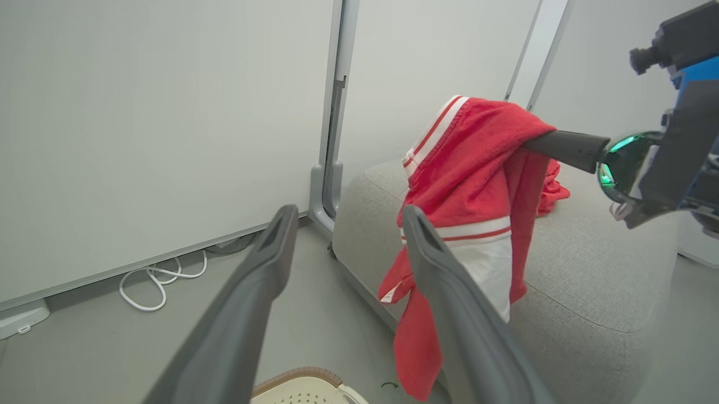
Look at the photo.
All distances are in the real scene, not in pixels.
the point at (553, 146) to the point at (465, 54) dist:
104.8 cm
distance camera to the point at (468, 180):
20.8 cm
more remote of the point at (170, 107) and the point at (91, 17):
The point at (170, 107)
the point at (465, 54) depth from viewpoint:
105.9 cm
the point at (333, 178) distance from viewpoint:
90.3 cm
the point at (553, 146) compared to the point at (191, 170), nearer:
The point at (553, 146)
the point at (91, 17) distance from the point at (170, 107):
17.4 cm
